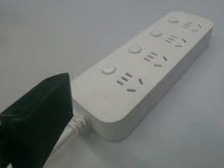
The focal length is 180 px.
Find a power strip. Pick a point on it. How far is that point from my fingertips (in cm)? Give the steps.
Where the fingertips would meet: pixel (144, 79), depth ≈ 11.2 cm
Power strip: pixel (146, 67), depth ≈ 18.3 cm
Ahead = object depth - fingertip depth = 18.3 - 11.2 = 7.1 cm
Right of the fingertips ≈ 0.7 cm
Down from the fingertips ≈ -0.8 cm
Distance = √(ahead² + right² + down²) = √(7.1² + 0.7² + (-0.8)²) = 7.2 cm
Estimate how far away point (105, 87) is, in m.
0.17
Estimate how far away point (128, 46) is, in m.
0.21
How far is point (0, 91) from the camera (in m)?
0.21
